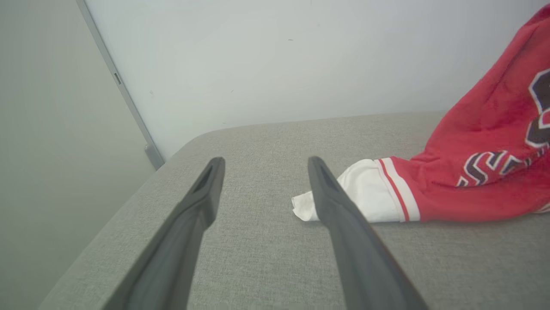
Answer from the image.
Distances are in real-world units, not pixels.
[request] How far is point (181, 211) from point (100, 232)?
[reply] approx. 36.6 centimeters
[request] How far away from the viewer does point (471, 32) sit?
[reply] approx. 48.6 centimeters
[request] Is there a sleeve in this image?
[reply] yep
